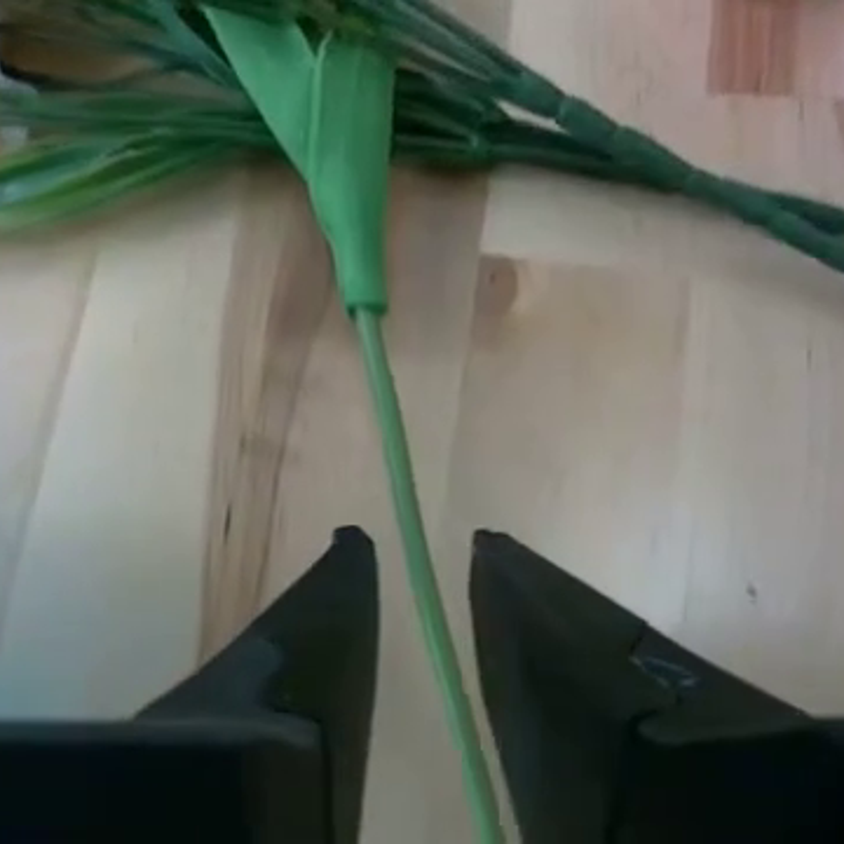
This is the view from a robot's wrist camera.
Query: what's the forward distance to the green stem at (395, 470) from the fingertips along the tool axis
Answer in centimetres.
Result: Approximately 4.2cm.
